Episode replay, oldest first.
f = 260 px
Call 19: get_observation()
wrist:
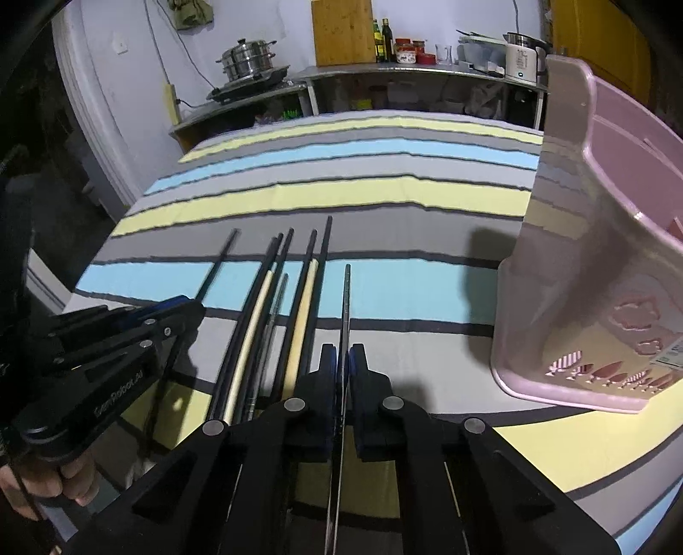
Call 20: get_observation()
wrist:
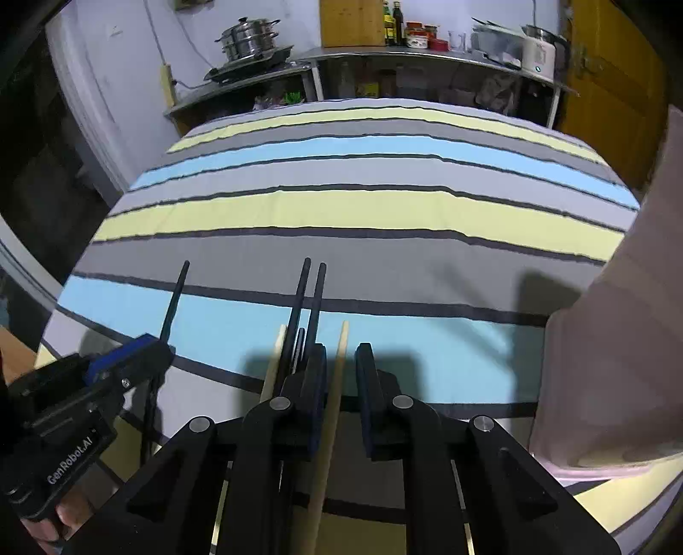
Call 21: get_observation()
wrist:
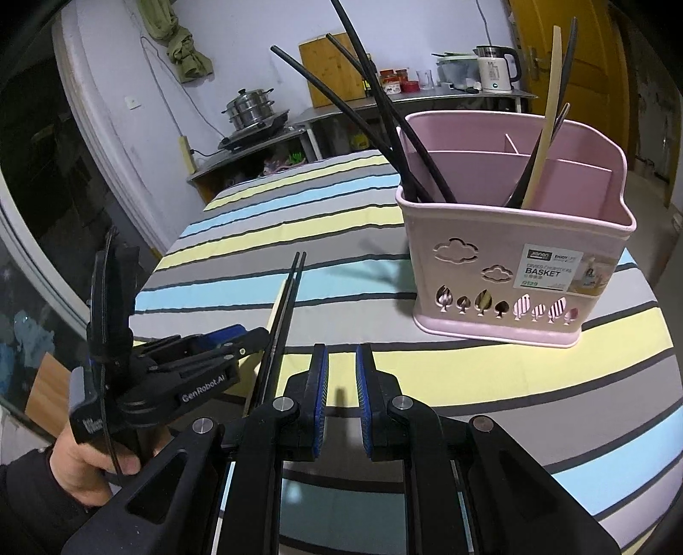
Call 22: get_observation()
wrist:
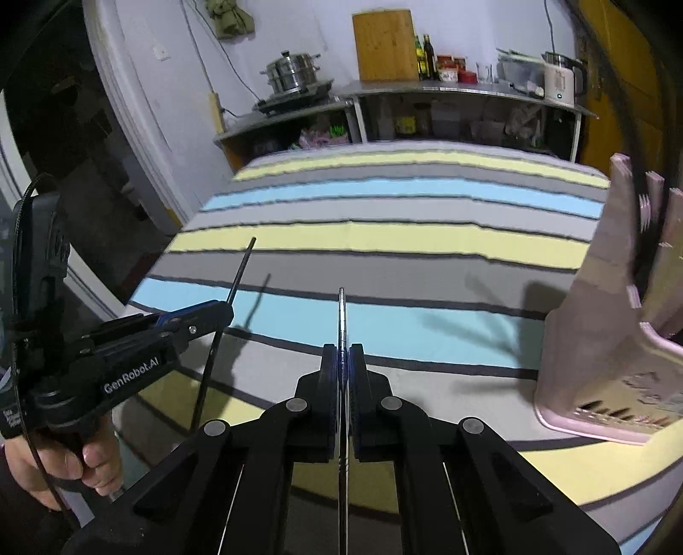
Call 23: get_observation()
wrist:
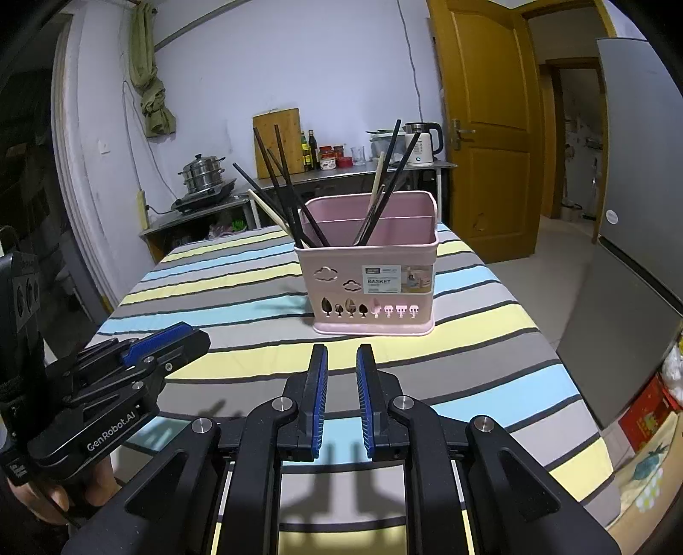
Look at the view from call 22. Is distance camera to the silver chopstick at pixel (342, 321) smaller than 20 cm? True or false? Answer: True
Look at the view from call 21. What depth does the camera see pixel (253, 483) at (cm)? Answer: 4.6 cm
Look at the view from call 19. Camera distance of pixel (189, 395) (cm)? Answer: 13.3 cm
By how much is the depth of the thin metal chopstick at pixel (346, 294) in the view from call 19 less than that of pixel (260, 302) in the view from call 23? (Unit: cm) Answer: 22.9 cm
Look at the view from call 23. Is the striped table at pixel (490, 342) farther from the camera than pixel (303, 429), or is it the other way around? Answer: The striped table at pixel (490, 342)
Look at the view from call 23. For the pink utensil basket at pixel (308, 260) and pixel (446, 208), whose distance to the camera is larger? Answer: Pixel (446, 208)
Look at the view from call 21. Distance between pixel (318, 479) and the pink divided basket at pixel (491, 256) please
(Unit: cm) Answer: 17.2 cm
